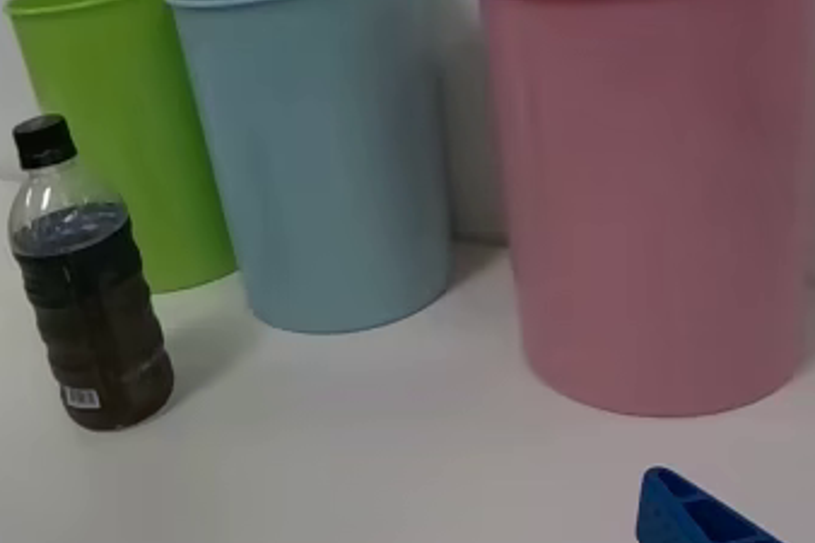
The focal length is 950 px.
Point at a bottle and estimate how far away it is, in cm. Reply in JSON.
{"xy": [80, 266], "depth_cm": 51.4}
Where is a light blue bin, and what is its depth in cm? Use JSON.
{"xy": [321, 112], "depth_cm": 54.6}
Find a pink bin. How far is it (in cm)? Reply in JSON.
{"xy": [654, 126], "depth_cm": 41.4}
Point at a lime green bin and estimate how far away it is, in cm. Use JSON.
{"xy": [112, 56], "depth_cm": 62.7}
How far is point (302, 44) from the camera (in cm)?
52.6
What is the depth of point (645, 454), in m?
0.459
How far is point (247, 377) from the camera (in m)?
0.589
